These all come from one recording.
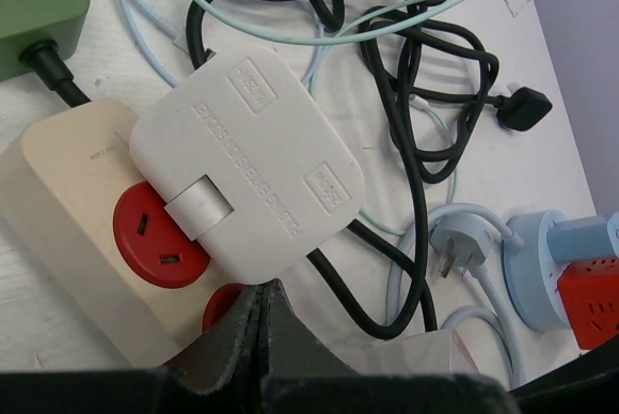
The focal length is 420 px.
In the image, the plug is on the right.
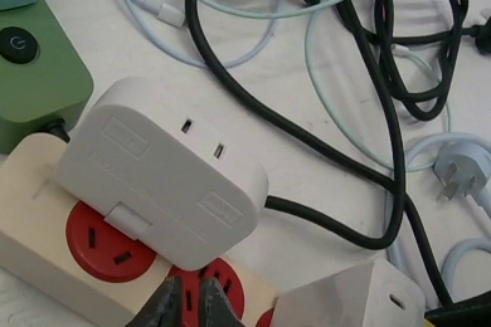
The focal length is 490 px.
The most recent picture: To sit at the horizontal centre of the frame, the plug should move left.
